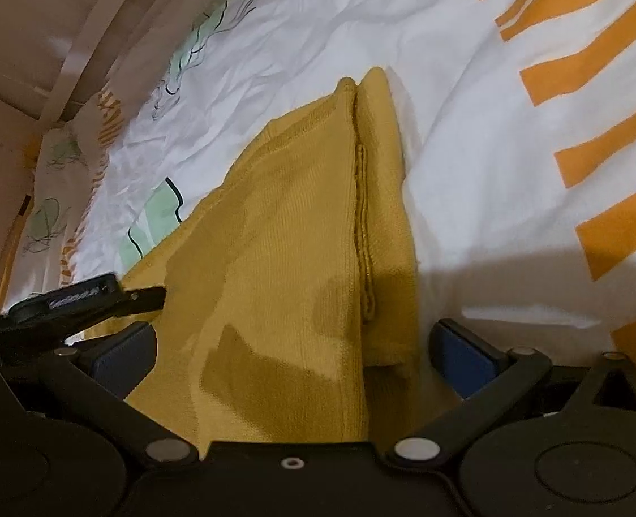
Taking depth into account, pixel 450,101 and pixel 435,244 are 2.2 in apart.
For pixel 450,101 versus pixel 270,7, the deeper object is pixel 270,7.
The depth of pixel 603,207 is 3.6 in.
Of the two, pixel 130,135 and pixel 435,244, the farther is pixel 130,135.
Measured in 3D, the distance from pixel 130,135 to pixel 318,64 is 24.0 in.
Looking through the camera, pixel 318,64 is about 8.9 in away.
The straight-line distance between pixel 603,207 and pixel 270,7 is 15.4 in.
